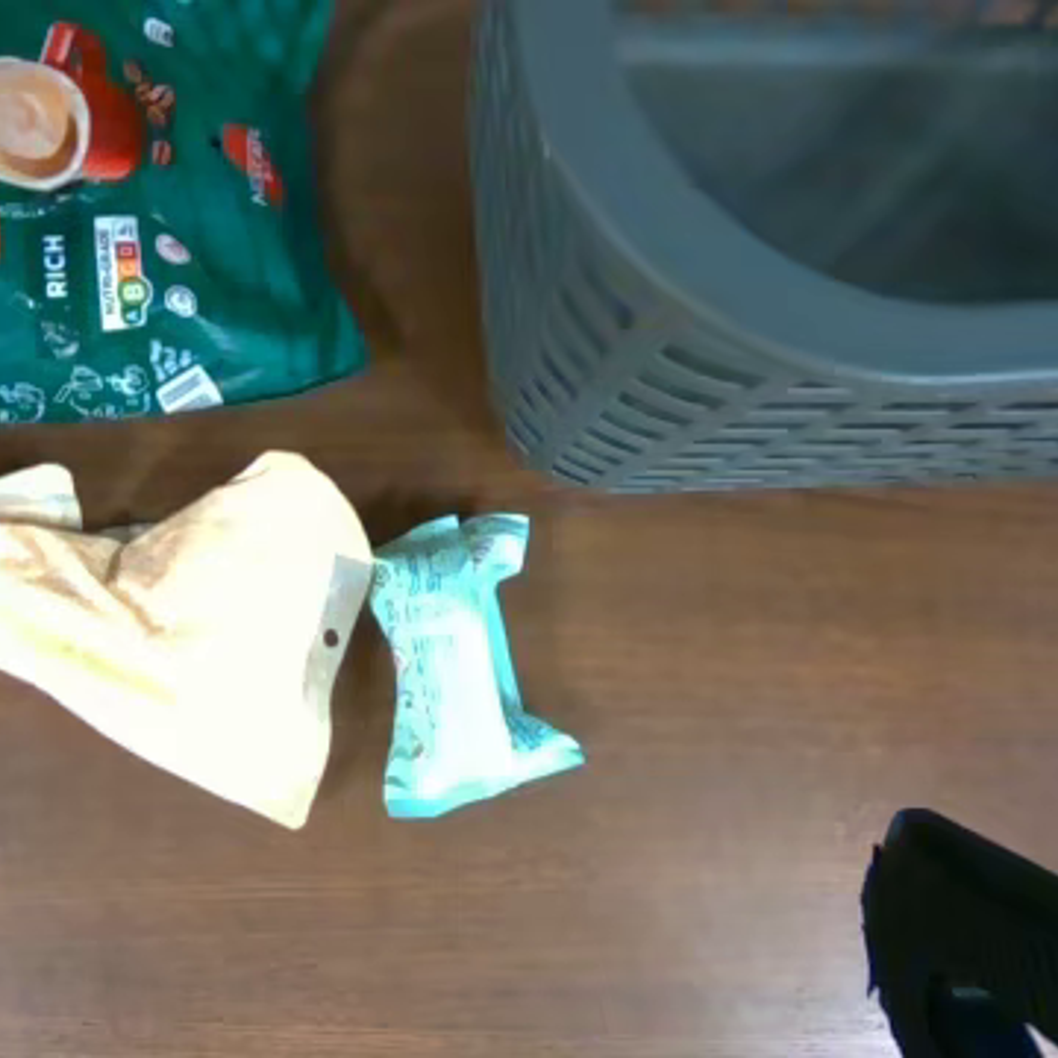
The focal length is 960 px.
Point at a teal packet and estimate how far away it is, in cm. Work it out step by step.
Pixel: (474, 747)
Edge pixels: (423, 523), (488, 797)
Span in the image = sqrt((488 - 423)^2 + (797 - 523)^2) = 282 px
Physical span: about 11.5 cm
Depth = focal length * physical span / span in the image = 960 * 11.5 / 282 = 39.1 cm
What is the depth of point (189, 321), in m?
0.38
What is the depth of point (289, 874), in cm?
39.8
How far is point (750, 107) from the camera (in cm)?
46.2
